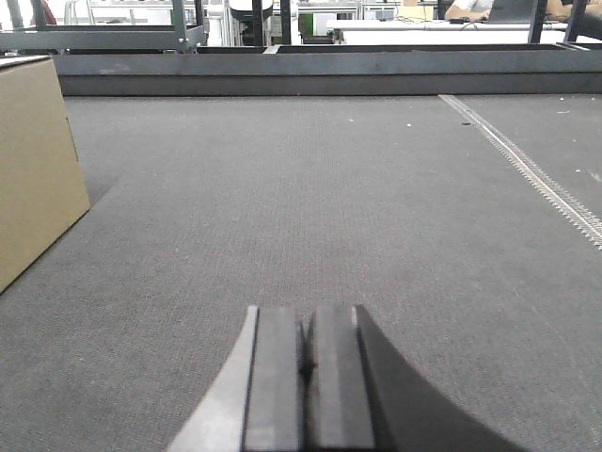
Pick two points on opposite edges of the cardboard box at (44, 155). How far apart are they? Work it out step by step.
Physical size ~ 17.2 cm
Edges: (44, 57), (44, 250)
Apparent size = 250 - 57 = 193 px
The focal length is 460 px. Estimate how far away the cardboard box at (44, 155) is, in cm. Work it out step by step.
Distance = focal length * physical size / apparent size = 460 * 17.2 / 193 = 41.0 cm
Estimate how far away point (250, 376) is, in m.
0.084
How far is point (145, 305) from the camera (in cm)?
34.7
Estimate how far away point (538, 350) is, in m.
0.302
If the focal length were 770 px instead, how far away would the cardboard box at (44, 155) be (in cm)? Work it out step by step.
Distance = focal length * physical size / apparent size = 770 * 17.2 / 193 = 68.6 cm
